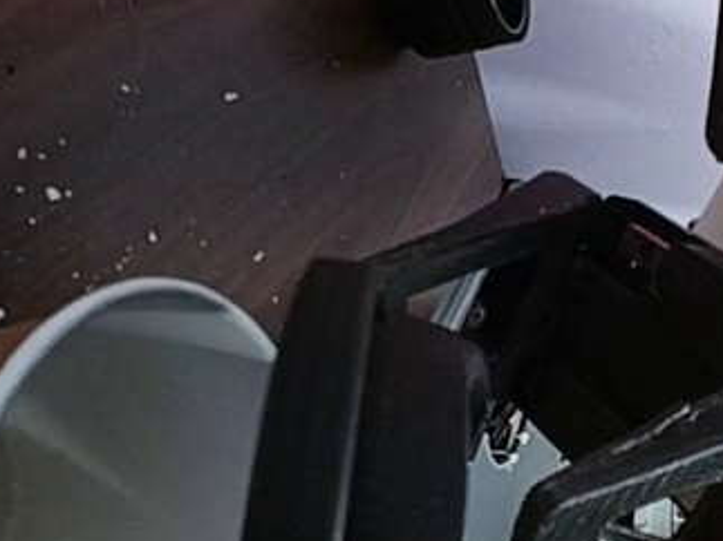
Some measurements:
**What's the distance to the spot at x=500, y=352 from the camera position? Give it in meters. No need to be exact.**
0.20

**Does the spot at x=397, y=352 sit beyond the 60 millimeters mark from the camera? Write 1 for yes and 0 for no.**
1

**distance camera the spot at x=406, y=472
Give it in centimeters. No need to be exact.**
7

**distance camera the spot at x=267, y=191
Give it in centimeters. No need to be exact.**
31

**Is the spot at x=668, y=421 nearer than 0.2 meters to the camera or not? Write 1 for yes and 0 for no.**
1

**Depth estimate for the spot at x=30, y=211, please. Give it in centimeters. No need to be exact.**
19

